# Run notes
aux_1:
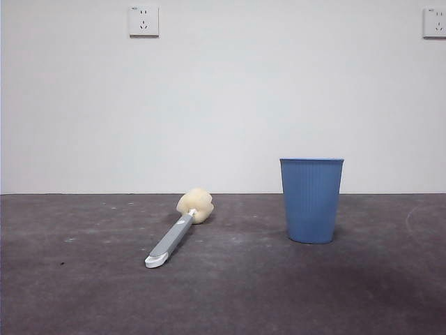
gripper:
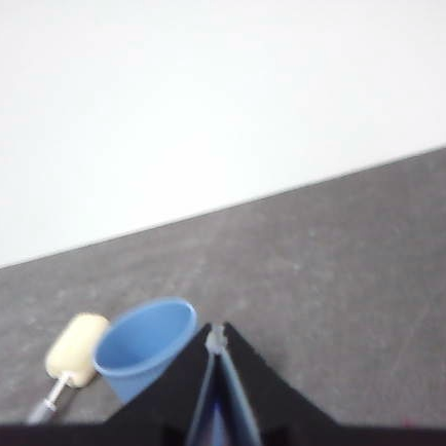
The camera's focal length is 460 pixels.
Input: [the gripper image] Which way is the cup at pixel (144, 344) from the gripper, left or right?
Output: left
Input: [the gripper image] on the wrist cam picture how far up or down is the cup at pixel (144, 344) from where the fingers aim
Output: 14.1 cm down
